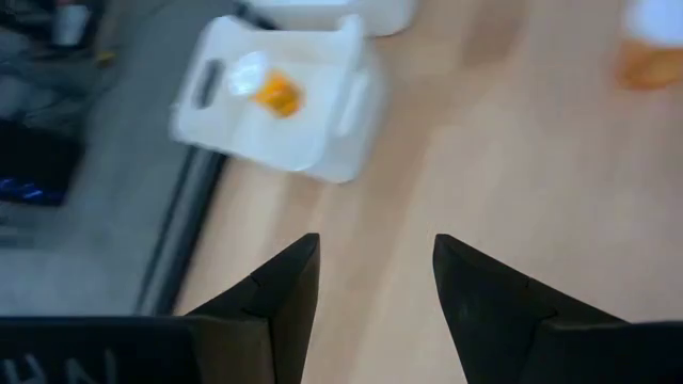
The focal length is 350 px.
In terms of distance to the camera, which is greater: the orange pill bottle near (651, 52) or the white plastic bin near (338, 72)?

The white plastic bin

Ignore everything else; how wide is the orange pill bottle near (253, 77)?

1.7 in

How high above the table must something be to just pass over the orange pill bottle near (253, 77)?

3.1 in

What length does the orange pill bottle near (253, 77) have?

3.1 in

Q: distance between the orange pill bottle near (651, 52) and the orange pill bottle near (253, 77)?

12.0 in

